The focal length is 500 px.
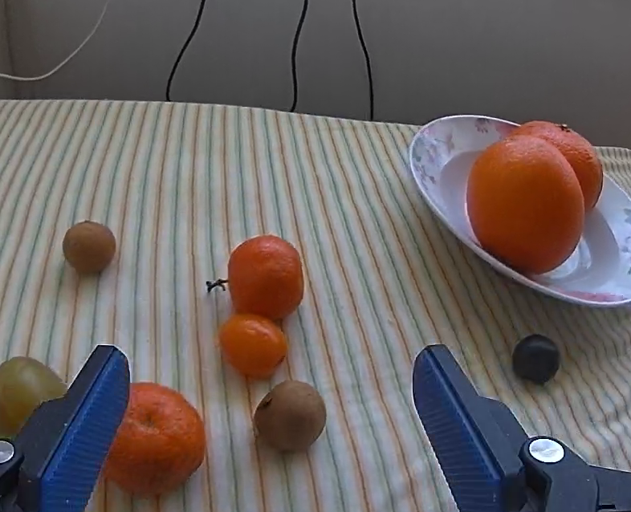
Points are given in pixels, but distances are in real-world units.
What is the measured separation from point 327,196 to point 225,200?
0.06 m

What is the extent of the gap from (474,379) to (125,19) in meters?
0.43

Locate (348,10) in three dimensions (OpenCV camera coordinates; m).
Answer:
(0.036, -0.243, 0.446)

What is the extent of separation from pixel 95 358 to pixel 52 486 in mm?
37

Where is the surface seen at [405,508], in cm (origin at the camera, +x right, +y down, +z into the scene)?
(3.4, 9.2, 16.2)

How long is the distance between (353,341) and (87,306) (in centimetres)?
11.9

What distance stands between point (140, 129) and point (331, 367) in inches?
7.98

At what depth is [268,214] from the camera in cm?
26.4

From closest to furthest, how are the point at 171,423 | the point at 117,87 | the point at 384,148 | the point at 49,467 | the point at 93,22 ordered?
1. the point at 49,467
2. the point at 171,423
3. the point at 384,148
4. the point at 93,22
5. the point at 117,87

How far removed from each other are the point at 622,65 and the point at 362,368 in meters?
0.59

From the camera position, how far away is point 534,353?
0.21 metres

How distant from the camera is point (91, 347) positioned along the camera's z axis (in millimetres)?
187

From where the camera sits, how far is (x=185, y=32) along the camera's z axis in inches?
16.97

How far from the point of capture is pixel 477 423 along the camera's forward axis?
0.08 m

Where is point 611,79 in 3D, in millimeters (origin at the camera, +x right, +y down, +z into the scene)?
(405, -227, 547)

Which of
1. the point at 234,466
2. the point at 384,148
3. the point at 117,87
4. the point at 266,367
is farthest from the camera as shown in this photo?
the point at 117,87

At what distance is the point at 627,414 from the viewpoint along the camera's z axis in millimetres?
205

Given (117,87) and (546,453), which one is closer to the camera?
(546,453)

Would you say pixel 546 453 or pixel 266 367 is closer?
pixel 546 453

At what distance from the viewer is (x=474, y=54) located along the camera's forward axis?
50.7 cm

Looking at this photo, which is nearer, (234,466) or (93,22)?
(234,466)

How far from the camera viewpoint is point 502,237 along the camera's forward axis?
23.0 centimetres

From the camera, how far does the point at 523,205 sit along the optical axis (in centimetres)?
21.9
